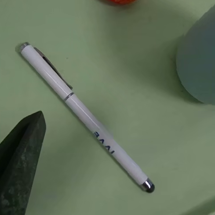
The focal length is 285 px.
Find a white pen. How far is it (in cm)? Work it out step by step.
Pixel: (85, 115)
Endpoints: (22, 44), (153, 190)
Size in the image = √((153 − 22)² + (190 − 44)²) = 196 px
True size ≈ 14.0 cm
Distance from the camera = focal length × true size / size in the image = 285 × 14.0 / 196 = 20.4 cm
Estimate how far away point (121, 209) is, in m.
0.210
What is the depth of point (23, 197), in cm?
9.5
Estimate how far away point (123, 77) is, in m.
0.216
